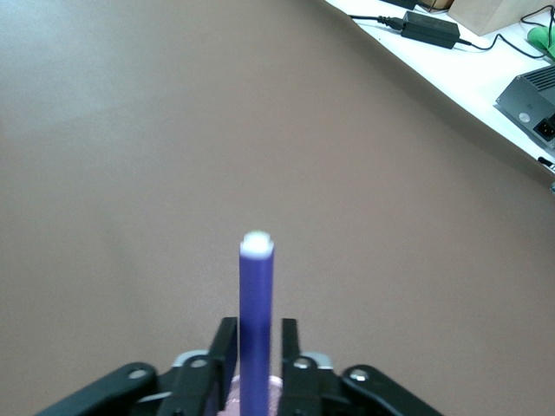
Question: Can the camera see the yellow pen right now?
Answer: No

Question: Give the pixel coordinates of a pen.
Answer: (257,321)

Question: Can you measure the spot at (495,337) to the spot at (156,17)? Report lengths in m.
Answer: 0.627 metres

